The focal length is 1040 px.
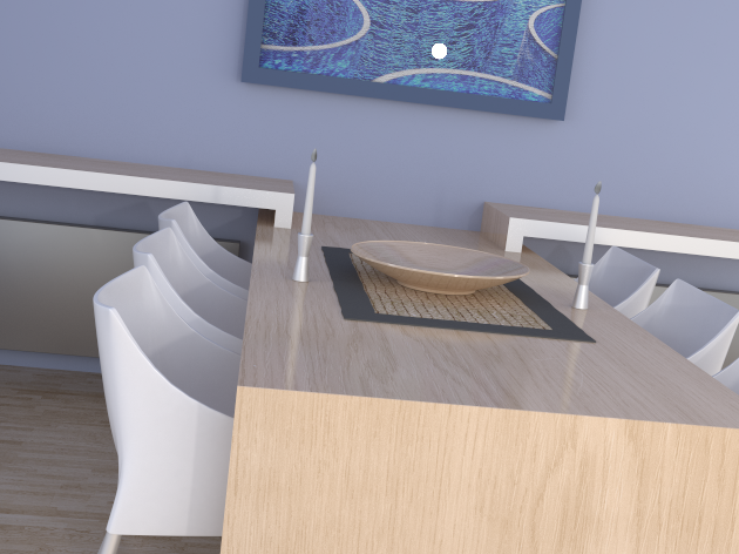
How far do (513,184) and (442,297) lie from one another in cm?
152

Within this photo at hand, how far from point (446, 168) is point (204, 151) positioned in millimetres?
942

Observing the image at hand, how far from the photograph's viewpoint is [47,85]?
12.8 feet

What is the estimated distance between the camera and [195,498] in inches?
77.3

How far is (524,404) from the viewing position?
6.11 feet

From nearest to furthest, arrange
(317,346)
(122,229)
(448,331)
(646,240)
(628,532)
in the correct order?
(628,532), (317,346), (448,331), (646,240), (122,229)

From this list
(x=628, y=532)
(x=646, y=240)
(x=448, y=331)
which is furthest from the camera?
(x=646, y=240)

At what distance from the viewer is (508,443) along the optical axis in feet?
6.01

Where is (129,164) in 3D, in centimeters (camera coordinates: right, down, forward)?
(-89, -42, 389)

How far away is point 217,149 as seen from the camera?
13.1 ft

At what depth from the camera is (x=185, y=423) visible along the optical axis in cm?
194

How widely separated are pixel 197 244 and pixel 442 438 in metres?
1.83

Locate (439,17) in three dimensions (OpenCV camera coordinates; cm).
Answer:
(26, -98, 390)

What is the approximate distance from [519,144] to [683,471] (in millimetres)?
2388

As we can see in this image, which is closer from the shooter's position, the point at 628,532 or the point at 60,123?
the point at 628,532

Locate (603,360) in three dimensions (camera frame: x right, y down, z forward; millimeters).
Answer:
(508, 182, 2252)

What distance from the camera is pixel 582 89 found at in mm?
4076

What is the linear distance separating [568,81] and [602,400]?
7.55ft

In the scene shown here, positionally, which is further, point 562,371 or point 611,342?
point 611,342

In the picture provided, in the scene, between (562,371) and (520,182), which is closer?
(562,371)

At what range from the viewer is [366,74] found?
154 inches

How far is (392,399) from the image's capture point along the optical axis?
180cm

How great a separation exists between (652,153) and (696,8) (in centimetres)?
59
